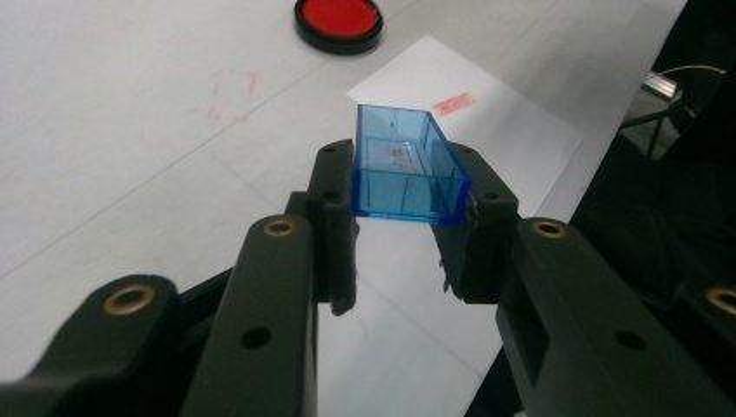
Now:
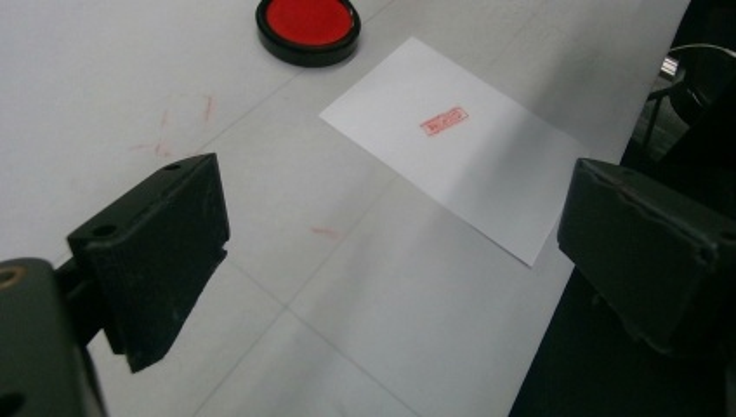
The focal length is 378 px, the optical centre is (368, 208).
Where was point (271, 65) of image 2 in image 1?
[306, 51]
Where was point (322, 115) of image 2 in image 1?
[349, 93]
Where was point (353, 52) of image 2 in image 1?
[376, 45]
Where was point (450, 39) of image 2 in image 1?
[461, 37]
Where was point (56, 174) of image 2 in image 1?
[127, 128]
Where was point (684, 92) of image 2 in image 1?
[682, 111]
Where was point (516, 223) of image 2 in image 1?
[515, 189]
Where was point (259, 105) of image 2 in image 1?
[295, 82]
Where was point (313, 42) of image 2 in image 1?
[343, 33]
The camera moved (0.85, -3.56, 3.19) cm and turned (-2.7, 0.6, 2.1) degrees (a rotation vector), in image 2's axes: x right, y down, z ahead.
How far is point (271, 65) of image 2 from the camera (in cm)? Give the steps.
In image 1: (306, 51)
Lens distortion: small
Without the rotation = (306, 51) rotated by (2.7, -0.6, -2.1) degrees = (294, 32)
Parallax in y = 32 - 65 = -33 px
Pixels from centre = 32 - 208 = -176 px
Depth = (focal length × move down - pixels from centre × move ahead) / parallax = (378 × (-3.56) - (-176) × 3.19) / (-33) = (-1345.68 - (-561.44)) / (-33) = -784.24 / (-33) = 23.8 cm
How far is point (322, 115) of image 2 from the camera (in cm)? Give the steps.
In image 1: (349, 93)
Lens distortion: small
Without the rotation = (349, 93) rotated by (2.7, -0.6, -2.1) degrees = (340, 74)
Parallax in y = 74 - 115 = -41 px
Pixels from centre = 74 - 208 = -134 px
Depth = (focal length × move down - pixels from centre × move ahead) / parallax = (378 × (-3.56) - (-134) × 3.19) / (-41) = (-1345.68 - (-427.46)) / (-41) = -918.22 / (-41) = 22.4 cm
